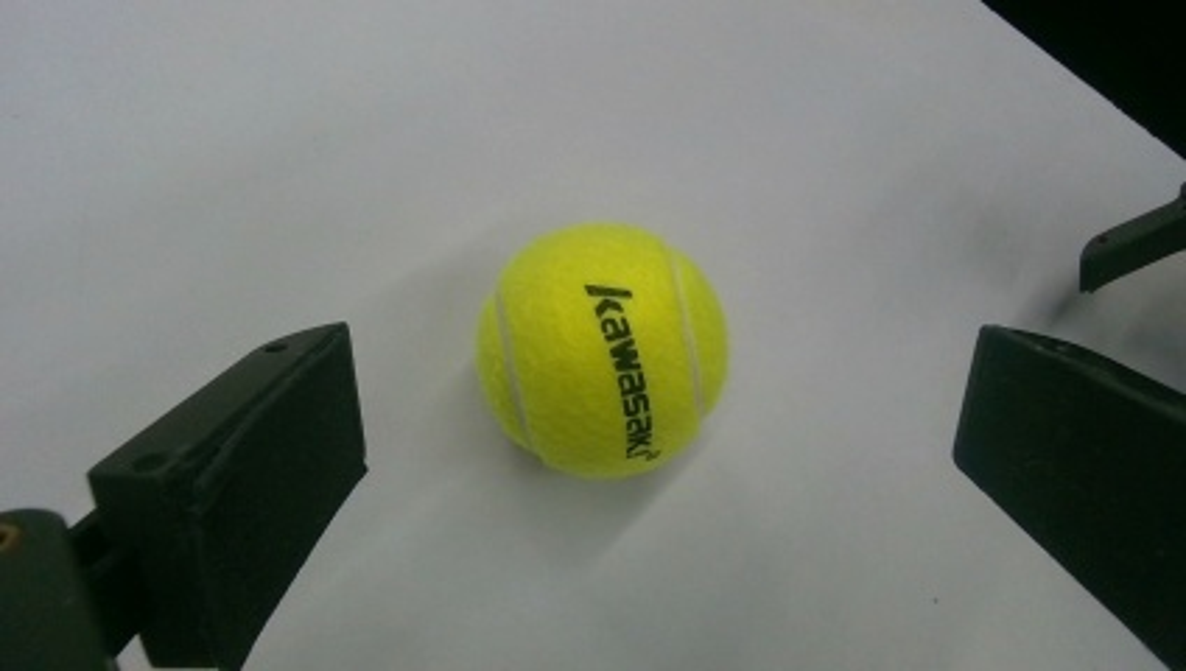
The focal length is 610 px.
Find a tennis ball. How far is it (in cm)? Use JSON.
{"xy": [602, 342], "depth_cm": 13.1}
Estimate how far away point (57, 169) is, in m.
0.179
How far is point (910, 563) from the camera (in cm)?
20.0
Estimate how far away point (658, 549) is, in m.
0.179
